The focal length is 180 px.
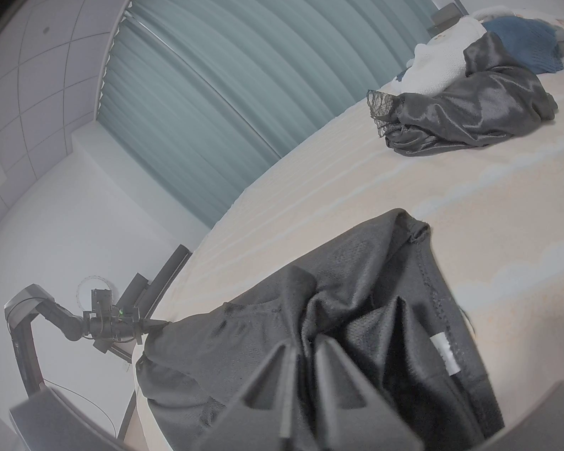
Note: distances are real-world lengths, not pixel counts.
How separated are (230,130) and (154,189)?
146.0cm

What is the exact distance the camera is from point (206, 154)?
1820mm

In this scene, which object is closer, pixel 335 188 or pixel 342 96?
pixel 335 188

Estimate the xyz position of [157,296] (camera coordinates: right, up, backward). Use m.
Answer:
(-1.423, -0.762, -1.785)

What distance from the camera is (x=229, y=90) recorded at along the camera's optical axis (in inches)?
52.56

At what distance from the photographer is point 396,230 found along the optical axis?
10.2 cm

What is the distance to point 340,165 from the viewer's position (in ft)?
1.02

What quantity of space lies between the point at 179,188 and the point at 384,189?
2.59m

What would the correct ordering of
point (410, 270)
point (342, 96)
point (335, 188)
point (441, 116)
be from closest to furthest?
point (410, 270), point (441, 116), point (335, 188), point (342, 96)

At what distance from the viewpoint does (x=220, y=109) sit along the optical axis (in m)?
1.46

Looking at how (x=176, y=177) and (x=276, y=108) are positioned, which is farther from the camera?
(x=176, y=177)

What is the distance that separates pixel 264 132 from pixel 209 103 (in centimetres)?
57.7

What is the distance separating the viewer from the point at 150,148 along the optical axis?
193.2cm

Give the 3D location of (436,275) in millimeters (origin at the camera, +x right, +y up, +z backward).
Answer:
(80, -25, -73)

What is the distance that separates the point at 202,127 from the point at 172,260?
158.1 cm

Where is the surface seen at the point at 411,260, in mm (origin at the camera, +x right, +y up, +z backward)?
(75, -19, -90)

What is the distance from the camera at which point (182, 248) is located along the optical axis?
2.29 m

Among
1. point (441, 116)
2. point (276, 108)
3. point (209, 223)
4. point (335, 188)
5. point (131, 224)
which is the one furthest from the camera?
point (209, 223)

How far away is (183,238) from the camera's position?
7.766 feet

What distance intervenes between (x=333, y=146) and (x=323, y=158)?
6.0 centimetres

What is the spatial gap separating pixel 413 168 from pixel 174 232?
267.0cm

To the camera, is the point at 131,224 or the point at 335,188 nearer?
the point at 335,188

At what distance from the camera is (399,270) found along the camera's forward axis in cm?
9.2
